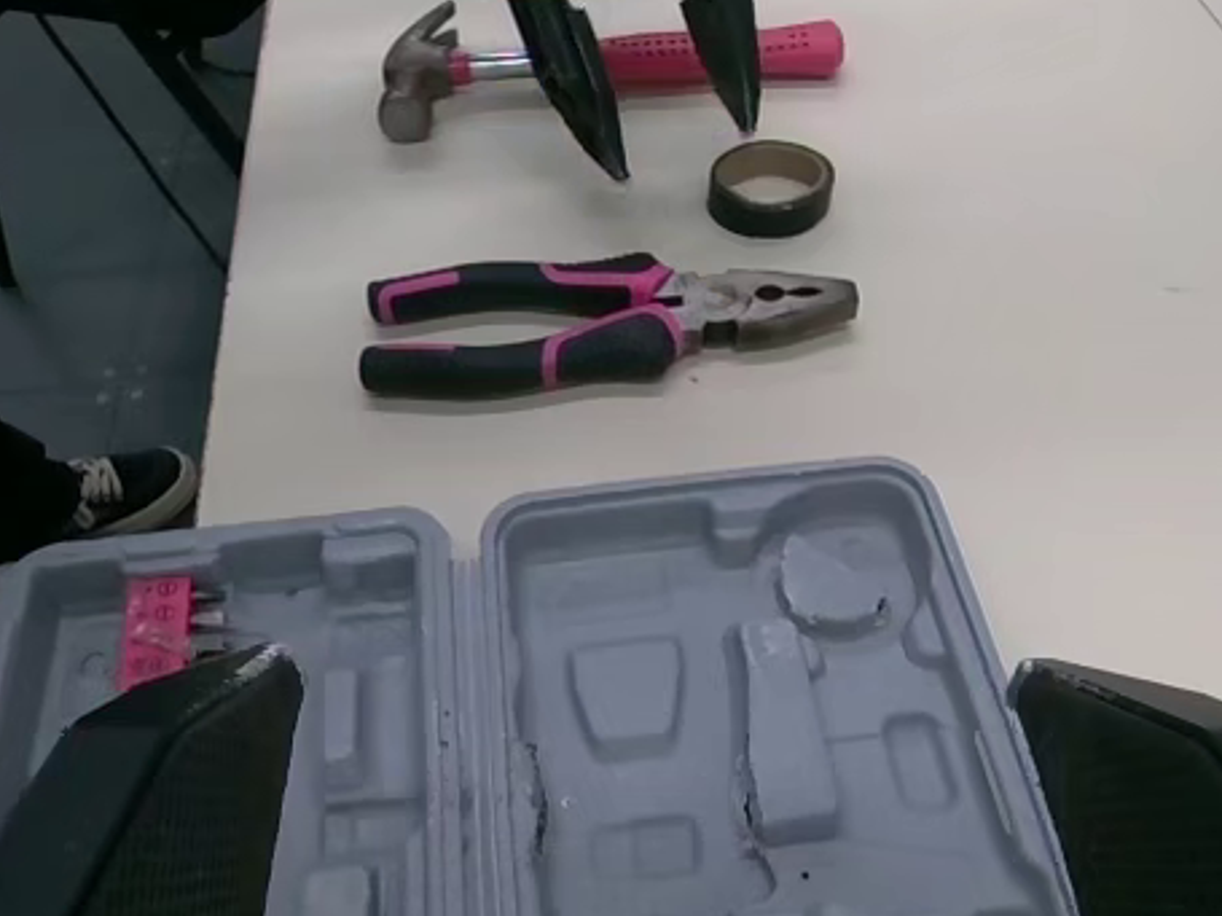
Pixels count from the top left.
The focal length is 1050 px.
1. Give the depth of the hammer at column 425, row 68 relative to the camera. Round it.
40 cm or so.
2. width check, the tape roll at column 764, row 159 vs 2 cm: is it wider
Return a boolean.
True
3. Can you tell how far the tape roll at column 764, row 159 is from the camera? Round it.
Roughly 37 cm from the viewpoint.
